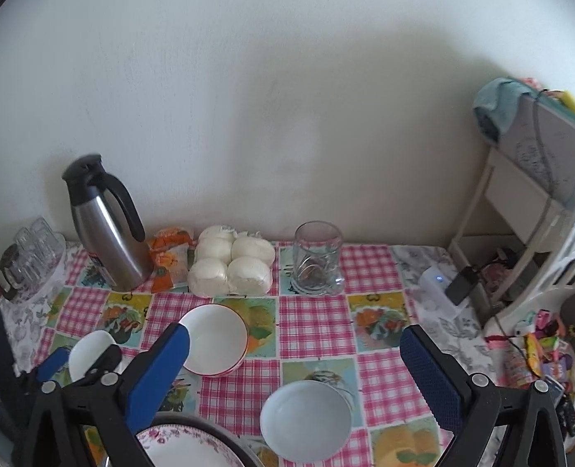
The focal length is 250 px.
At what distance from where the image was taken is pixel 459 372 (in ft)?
0.20

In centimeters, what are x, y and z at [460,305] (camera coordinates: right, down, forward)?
(34.5, 13.7, 40.4)

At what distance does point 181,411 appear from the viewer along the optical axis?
0.29 m

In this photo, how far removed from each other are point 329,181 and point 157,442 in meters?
0.55

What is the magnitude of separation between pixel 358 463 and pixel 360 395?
0.11m

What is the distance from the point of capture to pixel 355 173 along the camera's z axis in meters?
0.50

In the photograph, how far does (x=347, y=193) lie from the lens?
0.53 meters

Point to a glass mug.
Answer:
(316, 259)

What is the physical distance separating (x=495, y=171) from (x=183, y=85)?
653mm

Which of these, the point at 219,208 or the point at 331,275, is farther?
the point at 219,208

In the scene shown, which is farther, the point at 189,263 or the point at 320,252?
the point at 189,263

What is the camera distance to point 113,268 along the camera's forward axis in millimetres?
409

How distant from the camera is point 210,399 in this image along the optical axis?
0.31m

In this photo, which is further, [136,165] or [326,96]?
[136,165]

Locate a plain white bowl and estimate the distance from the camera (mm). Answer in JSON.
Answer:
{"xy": [306, 420], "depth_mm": 275}

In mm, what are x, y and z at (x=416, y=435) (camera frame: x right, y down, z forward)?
(198, 305, 256)

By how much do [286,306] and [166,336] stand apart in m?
0.37

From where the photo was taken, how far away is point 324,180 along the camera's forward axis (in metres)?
0.51

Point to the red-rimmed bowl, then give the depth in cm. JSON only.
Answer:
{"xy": [216, 344], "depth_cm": 36.5}

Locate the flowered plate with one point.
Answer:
(193, 463)

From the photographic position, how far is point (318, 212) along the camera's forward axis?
0.56m

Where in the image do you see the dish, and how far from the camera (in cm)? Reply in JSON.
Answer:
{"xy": [90, 352], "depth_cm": 30.5}
